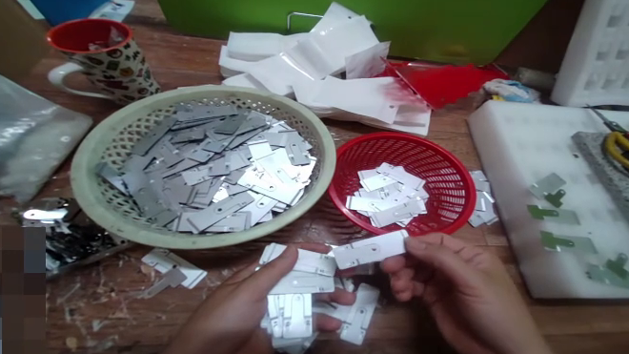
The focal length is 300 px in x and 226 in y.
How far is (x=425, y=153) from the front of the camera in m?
0.372

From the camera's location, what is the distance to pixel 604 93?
0.435 m

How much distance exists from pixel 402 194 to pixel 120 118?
33.1cm

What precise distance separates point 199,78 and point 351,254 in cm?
42.2

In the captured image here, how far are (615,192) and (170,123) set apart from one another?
540 millimetres

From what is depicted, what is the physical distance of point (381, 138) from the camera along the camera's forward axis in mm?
363

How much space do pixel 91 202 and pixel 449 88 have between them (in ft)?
1.779

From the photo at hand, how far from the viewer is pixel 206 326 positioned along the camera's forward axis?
227mm

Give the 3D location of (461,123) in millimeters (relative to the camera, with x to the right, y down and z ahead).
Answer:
(249, -120, 474)

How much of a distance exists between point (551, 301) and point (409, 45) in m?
0.543

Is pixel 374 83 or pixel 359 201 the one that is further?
pixel 374 83

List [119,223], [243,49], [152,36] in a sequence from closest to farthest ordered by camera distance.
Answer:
[119,223]
[243,49]
[152,36]

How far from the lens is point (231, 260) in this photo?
0.346m

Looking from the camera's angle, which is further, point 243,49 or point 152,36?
point 152,36

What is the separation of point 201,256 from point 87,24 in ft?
1.215

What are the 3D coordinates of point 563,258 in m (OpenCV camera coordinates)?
(0.253, 0.109, 0.296)

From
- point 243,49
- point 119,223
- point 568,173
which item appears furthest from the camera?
point 243,49

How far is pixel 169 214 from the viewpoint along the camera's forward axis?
304 millimetres

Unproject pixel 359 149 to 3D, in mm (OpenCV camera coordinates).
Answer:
(57, -47, 369)

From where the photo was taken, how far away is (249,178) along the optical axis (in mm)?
317

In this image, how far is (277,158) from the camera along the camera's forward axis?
33.0 centimetres

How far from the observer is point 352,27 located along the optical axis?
443mm
